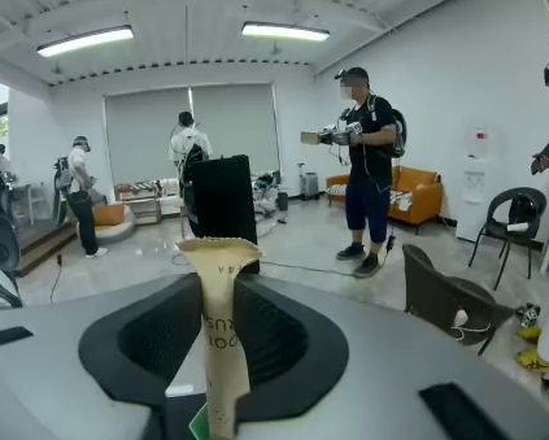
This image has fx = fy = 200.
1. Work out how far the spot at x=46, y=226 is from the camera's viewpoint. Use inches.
roughly 78.7 in
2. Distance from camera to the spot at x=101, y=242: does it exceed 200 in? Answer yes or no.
no
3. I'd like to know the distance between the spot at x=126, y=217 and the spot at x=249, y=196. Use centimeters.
roughly 269.5 cm
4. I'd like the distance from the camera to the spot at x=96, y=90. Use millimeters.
roughly 2111 mm
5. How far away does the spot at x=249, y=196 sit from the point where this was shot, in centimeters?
roughly 121.3 cm
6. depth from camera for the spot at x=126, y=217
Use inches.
roughly 105.6 in
